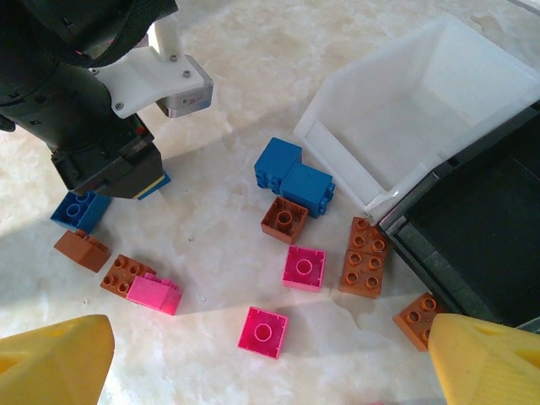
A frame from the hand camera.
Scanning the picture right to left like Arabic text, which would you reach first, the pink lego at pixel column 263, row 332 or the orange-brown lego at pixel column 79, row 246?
the pink lego

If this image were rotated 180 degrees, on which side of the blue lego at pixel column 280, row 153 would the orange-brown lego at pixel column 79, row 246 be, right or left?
right

